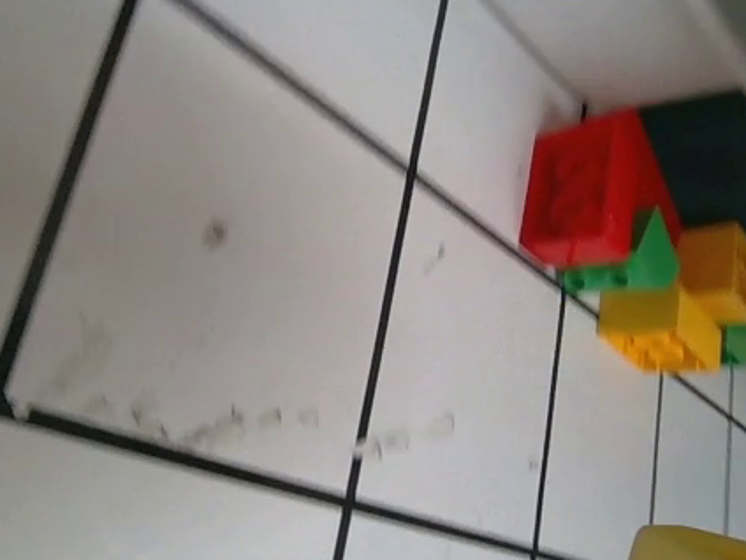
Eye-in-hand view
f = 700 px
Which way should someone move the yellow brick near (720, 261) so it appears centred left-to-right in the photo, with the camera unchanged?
left
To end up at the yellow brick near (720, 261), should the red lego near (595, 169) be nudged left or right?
right
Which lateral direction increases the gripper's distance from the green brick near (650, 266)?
left
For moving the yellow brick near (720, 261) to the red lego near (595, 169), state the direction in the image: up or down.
up
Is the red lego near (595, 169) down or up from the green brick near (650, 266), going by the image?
up
